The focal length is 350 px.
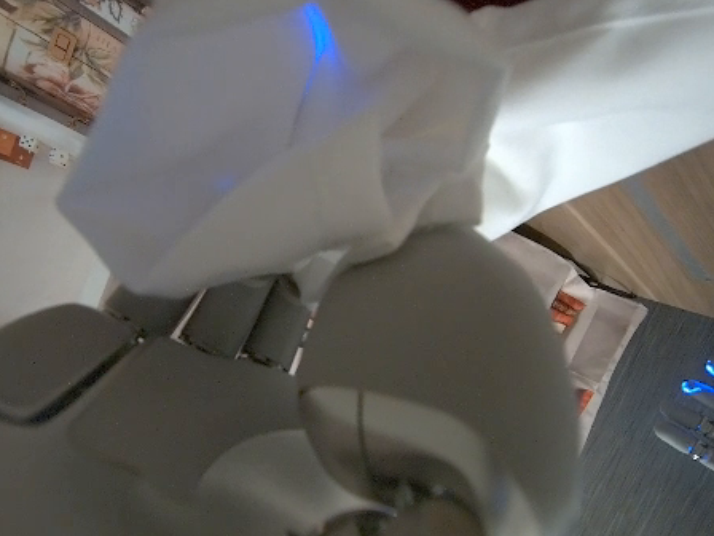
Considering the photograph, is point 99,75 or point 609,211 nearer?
point 99,75

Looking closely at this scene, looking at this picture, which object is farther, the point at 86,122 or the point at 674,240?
the point at 674,240

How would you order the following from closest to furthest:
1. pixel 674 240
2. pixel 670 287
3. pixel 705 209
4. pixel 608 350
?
pixel 705 209 < pixel 674 240 < pixel 670 287 < pixel 608 350

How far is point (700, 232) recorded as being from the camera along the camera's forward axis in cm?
42.7

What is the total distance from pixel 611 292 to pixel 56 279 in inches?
37.50

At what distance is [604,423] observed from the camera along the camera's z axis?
69.88 inches

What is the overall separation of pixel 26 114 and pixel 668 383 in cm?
220.2

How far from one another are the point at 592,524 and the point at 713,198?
1925 millimetres

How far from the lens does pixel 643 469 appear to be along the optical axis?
1644mm

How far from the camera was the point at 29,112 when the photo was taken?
290mm

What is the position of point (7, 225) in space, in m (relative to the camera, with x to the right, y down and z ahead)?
(-0.331, -0.037, 0.302)

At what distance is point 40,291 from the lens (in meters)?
0.326

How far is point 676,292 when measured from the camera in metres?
0.646

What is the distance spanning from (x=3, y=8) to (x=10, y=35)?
1.8cm

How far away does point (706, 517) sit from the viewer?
4.867 feet

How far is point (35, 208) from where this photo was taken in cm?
31.1

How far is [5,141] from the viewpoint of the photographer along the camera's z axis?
0.941ft

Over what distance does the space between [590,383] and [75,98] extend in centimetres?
102.7

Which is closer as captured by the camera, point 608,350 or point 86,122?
point 86,122

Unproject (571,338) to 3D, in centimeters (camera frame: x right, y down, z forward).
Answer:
(47.9, 14.9, 85.3)

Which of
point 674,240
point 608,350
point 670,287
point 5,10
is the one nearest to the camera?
point 5,10

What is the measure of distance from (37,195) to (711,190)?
622mm

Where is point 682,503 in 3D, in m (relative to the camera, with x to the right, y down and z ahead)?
(1.283, 0.866, 1.538)
